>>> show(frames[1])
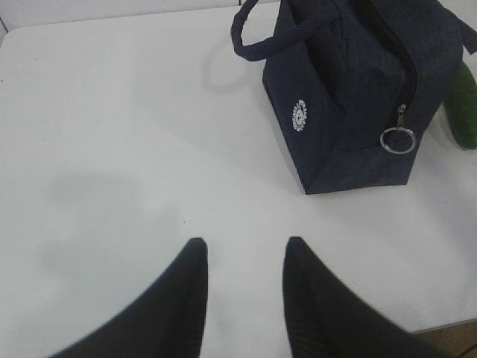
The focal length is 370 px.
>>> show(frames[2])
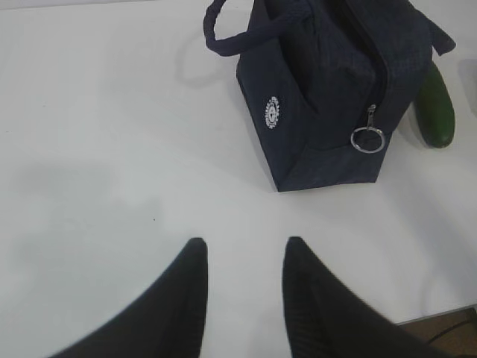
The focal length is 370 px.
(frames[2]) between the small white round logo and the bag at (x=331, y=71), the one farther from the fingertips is the small white round logo.
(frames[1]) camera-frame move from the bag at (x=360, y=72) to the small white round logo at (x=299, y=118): 0.030 meters left, 0.022 meters down and 0.104 meters forward
